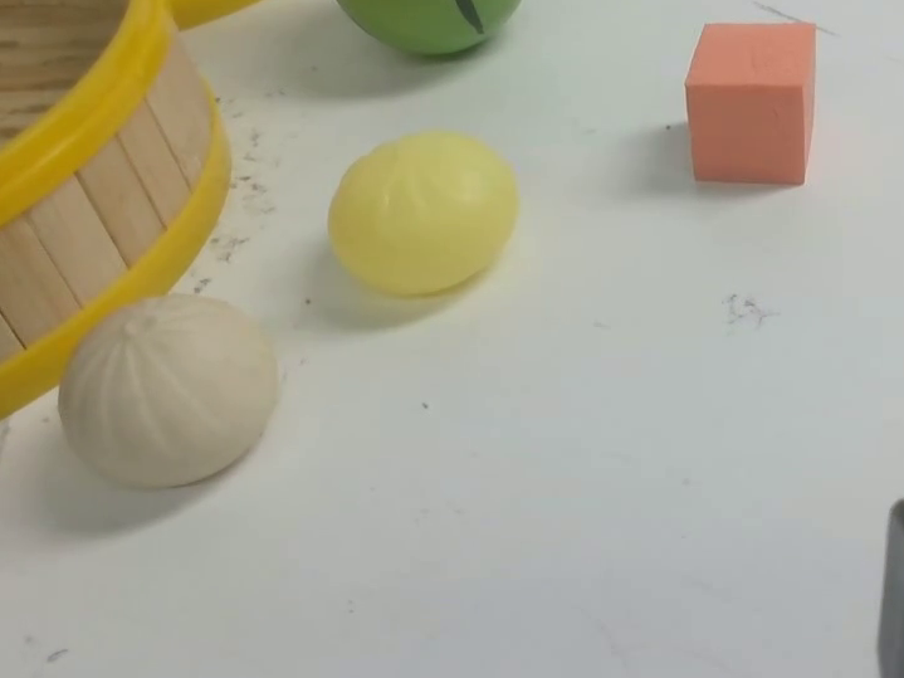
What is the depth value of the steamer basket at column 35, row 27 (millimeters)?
The depth is 419 mm.
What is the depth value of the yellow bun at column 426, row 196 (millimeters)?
The depth is 305 mm.
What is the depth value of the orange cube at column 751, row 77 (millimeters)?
The depth is 317 mm.
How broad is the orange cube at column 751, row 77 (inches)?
Maybe 1.4 in.
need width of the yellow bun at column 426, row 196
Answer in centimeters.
It measures about 5.3 cm.
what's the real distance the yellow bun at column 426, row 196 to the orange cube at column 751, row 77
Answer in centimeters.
Just about 9.6 cm.
